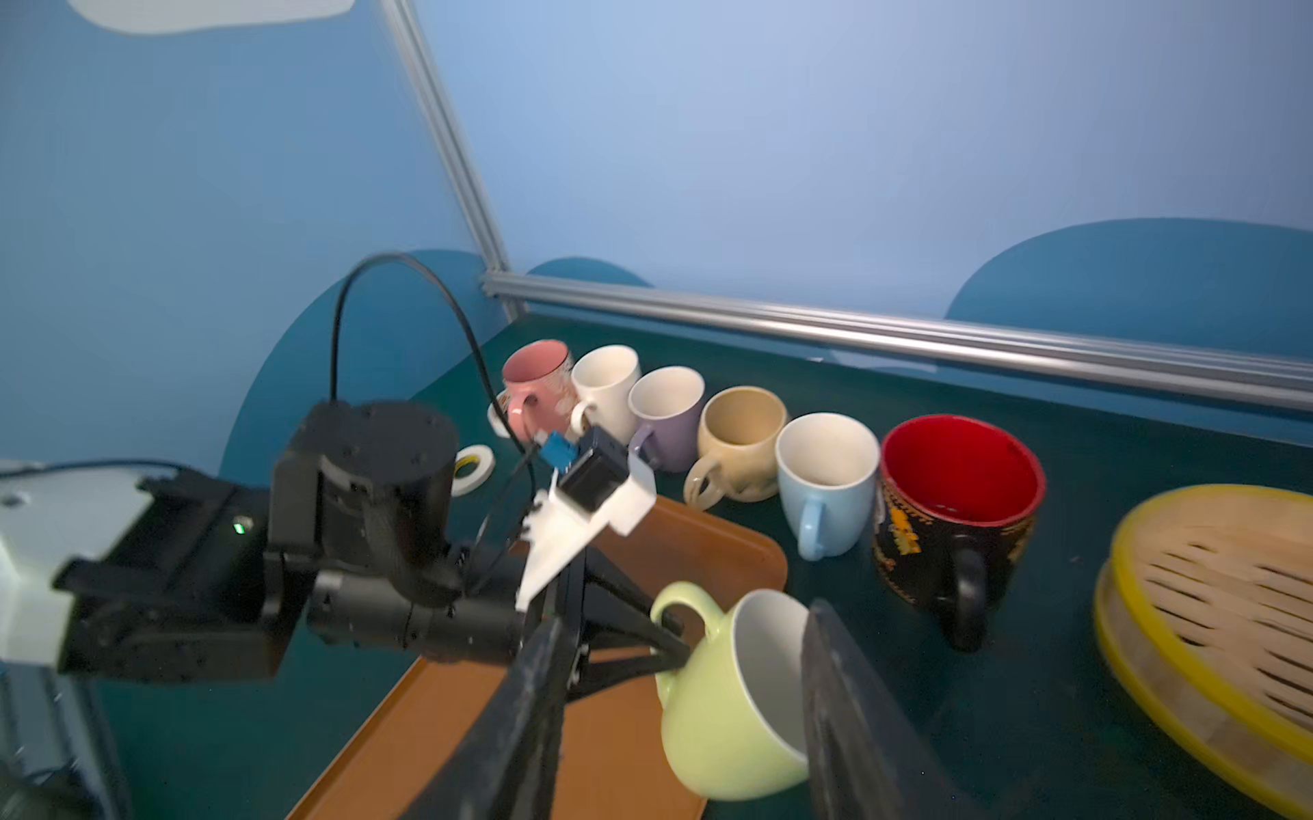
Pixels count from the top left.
<question>How long is the black mug? (Unit: metres)</question>
<answer>Approximately 0.147 m.</answer>
